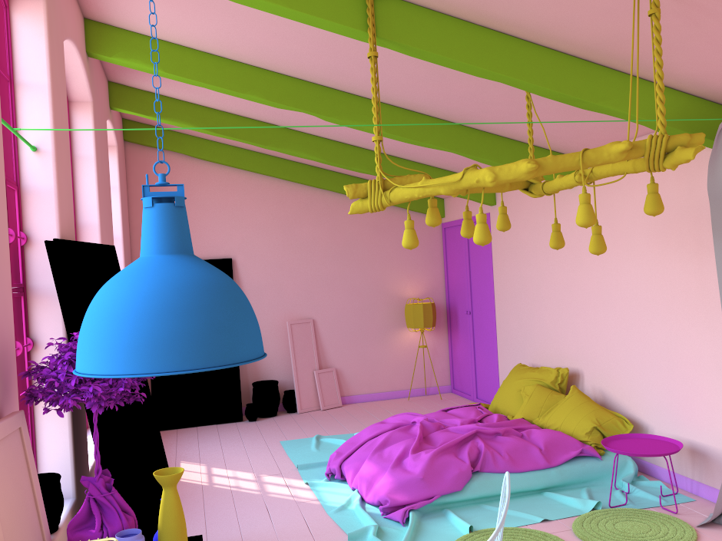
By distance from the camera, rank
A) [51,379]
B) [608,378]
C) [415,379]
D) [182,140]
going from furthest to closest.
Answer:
[415,379] > [182,140] > [608,378] > [51,379]

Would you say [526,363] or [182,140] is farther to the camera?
[182,140]

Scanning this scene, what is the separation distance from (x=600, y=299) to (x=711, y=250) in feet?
4.95

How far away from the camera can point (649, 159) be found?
3.42 meters

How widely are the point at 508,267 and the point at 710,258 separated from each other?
3.32 metres

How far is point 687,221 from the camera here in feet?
17.4

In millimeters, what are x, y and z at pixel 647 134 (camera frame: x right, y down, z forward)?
(2407, -1140, 5693)

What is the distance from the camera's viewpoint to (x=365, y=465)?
5.89 m

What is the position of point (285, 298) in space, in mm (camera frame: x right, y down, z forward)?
(-1076, 405, 9705)

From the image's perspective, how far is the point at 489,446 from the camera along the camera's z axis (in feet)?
19.0

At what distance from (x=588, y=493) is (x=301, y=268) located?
5.41 meters

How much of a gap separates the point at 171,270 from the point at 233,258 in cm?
782

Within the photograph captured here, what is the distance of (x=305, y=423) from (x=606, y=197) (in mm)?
4692

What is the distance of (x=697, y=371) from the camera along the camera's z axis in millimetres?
5284

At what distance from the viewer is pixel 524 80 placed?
440 centimetres

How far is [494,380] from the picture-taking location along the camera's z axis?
29.1ft

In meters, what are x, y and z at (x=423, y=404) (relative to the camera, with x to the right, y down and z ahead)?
(0.88, 1.88, 9.52)

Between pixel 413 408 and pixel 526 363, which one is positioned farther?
pixel 413 408

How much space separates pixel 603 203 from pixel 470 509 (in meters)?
3.05

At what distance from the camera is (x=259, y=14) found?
15.9ft

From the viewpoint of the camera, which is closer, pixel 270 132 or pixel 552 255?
pixel 552 255

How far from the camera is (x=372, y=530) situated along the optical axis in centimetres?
484

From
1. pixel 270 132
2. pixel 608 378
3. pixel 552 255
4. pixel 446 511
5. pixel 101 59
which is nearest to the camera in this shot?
pixel 446 511
